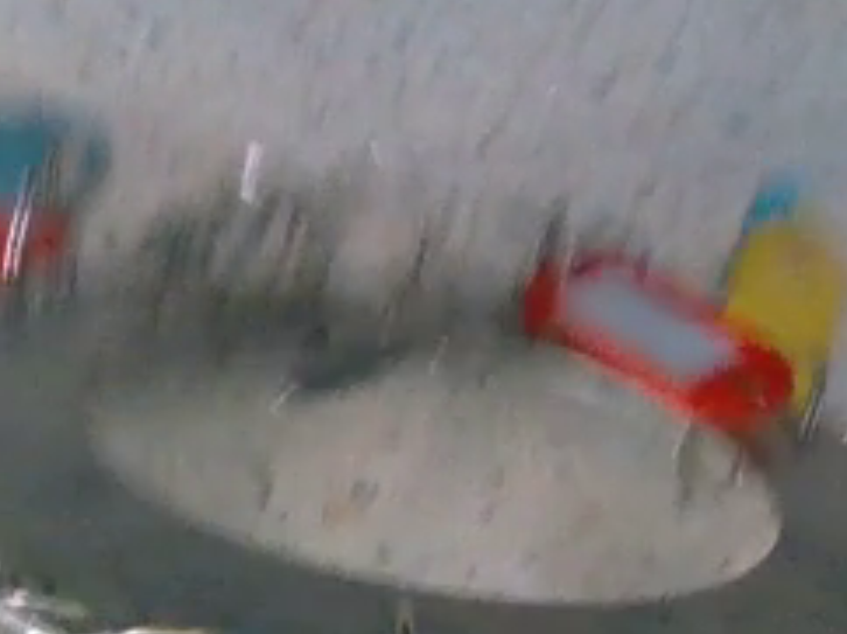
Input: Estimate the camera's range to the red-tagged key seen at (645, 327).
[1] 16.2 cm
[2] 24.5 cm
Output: [2]
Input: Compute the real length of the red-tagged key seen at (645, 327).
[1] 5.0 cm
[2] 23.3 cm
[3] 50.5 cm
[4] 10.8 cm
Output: [1]
